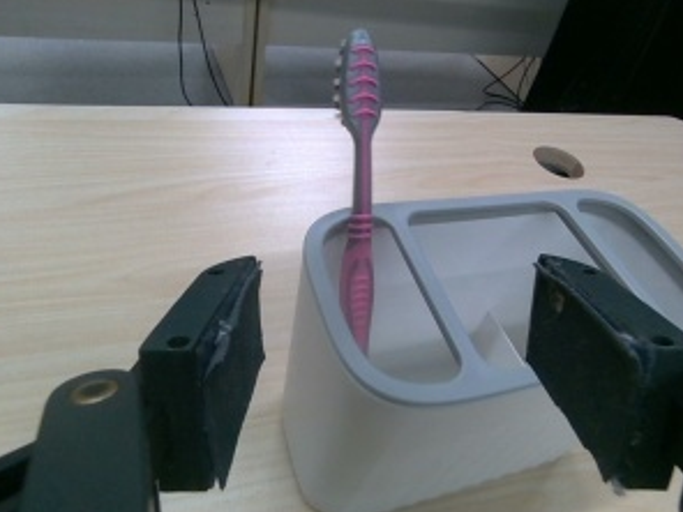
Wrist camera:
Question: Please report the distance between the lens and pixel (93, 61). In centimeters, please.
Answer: Roughly 152.4 cm.

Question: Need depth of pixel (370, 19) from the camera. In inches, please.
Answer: Roughly 60.5 in.

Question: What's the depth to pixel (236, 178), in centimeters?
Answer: About 35.6 cm.

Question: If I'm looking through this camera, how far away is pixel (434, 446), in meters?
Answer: Pixel (434, 446) sits about 0.157 m away.

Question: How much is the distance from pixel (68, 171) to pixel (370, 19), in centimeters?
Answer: Around 140.8 cm, point to point.

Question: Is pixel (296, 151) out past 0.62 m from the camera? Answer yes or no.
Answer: No.

